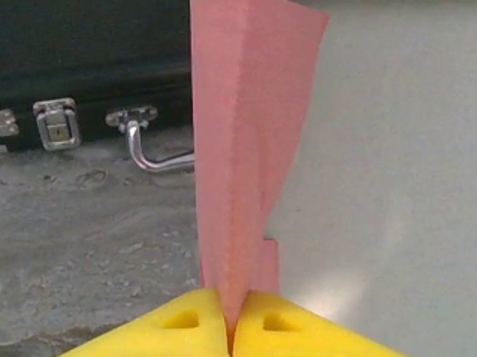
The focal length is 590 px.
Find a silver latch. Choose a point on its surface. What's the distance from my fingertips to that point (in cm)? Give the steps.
Where the fingertips would meet: pixel (227, 329), depth: about 9.3 cm
Silver latch: pixel (57, 123), depth: about 38.7 cm
Forward = object depth - fingertip depth = 38.7 - 9.3 = 29.4 cm
Right of the fingertips: about -10.8 cm
Down from the fingertips: about -2.5 cm
Straight-line distance = sqrt(forward^2 + right^2 + down^2) = sqrt(29.4^2 + (-10.8)^2 + (-2.5)^2) = 31.4 cm
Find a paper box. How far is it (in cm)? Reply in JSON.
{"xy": [449, 121], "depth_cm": 11.8}
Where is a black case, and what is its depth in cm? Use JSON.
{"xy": [84, 21], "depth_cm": 42.3}
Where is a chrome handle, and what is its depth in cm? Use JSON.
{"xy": [130, 121], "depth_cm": 39.5}
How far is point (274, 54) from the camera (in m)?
0.084
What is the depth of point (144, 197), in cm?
38.6
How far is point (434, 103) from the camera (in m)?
0.116
